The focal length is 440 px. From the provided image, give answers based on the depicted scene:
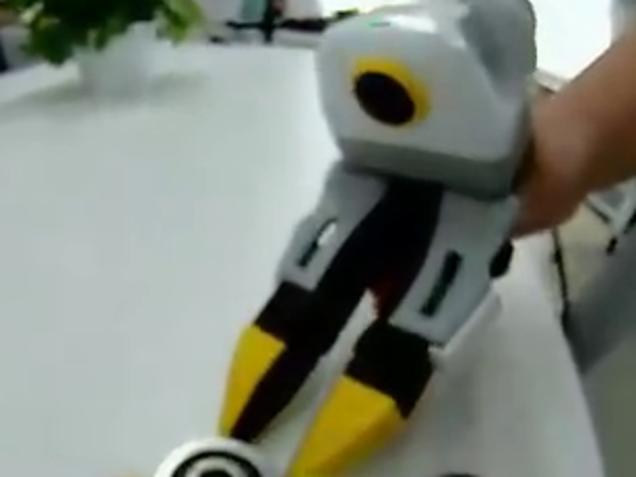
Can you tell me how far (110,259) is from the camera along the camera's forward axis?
0.245 m

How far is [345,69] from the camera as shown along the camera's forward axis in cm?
14.1

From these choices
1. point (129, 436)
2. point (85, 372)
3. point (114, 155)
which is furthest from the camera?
point (114, 155)

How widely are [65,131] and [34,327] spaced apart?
379 millimetres

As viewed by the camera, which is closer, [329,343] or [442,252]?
[442,252]

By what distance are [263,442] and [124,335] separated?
8.8 cm

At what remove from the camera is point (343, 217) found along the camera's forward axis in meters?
0.179

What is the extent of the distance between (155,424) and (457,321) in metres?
0.119

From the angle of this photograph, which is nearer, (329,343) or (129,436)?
(129,436)

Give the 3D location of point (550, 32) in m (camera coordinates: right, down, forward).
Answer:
(2.801, -2.349, 4.153)

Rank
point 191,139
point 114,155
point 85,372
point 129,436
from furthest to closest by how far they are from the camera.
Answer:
point 191,139, point 114,155, point 85,372, point 129,436

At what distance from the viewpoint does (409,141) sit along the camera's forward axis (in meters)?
0.151

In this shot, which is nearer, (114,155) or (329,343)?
(329,343)

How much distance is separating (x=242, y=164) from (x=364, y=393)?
1.033 ft

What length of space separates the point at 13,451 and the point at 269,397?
103 mm

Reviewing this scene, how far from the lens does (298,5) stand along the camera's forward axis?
450.2 centimetres

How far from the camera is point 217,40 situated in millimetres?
1742

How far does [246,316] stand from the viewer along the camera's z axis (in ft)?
0.722

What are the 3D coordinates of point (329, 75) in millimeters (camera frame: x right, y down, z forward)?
(6, -57, 148)

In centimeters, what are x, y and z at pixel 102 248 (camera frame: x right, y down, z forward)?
(-13.5, 0.5, 25.4)

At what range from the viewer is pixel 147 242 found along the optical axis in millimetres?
268

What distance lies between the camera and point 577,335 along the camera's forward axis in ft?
0.854

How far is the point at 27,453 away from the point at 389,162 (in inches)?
7.11
